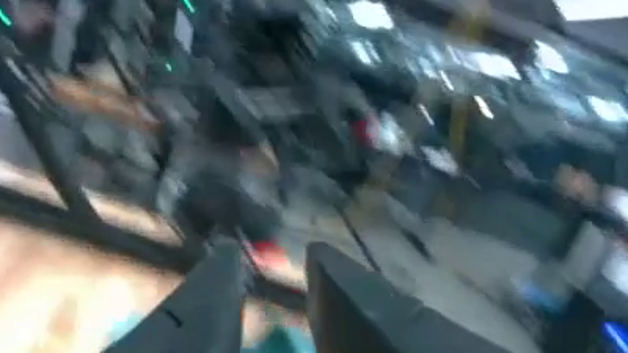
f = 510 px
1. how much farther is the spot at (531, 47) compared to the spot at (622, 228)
About 1.06 m
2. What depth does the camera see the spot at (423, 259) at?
About 4.68 m
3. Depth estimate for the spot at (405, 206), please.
About 5.14 m
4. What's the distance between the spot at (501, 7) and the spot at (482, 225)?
About 1.99 m
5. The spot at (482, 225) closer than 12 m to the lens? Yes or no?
Yes
